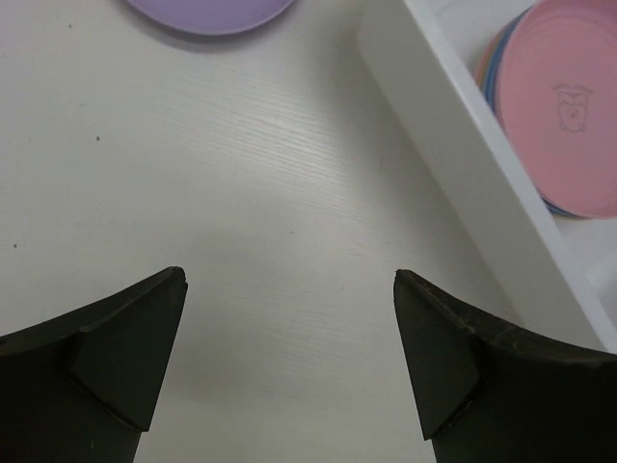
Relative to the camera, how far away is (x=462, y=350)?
8.4 centimetres

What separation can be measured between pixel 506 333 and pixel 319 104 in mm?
313

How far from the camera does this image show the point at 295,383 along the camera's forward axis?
36.8cm

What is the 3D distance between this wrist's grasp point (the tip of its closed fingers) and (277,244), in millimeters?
211

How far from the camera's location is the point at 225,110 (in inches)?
13.64

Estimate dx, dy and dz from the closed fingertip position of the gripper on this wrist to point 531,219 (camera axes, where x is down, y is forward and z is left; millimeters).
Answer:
(-27, 86, -150)

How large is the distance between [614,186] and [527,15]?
0.17 metres

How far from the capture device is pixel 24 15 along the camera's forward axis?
32.1 centimetres

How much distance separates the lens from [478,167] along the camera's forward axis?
10.21 inches

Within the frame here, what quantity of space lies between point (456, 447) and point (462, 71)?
8.27 inches

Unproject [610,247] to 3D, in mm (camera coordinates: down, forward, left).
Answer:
(13, 406, -336)

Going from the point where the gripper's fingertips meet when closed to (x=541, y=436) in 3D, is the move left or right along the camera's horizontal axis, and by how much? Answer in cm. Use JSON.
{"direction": "right", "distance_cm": 4.4}

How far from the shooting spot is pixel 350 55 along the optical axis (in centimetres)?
35.9

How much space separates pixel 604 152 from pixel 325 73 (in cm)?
26.9

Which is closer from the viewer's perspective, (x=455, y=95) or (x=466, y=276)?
(x=455, y=95)

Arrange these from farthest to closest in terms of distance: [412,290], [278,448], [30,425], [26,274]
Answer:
1. [278,448]
2. [26,274]
3. [412,290]
4. [30,425]

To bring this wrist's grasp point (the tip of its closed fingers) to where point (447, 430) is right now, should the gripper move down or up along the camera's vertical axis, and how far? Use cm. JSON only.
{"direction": "down", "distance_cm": 3.4}

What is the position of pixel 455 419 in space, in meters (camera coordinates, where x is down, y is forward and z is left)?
(0.045, 0.092, -0.038)

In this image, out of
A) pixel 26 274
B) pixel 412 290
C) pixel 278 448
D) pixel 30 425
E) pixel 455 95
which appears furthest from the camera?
pixel 278 448

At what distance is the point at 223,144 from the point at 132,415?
0.28 m

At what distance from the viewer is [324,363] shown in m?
0.37

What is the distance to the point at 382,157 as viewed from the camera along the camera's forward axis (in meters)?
0.37

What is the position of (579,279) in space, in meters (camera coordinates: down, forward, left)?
(0.029, 0.243, -0.181)

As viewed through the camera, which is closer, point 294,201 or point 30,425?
point 30,425

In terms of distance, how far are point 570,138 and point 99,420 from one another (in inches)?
16.02

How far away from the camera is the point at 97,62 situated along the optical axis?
33.0cm

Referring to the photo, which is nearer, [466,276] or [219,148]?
[219,148]
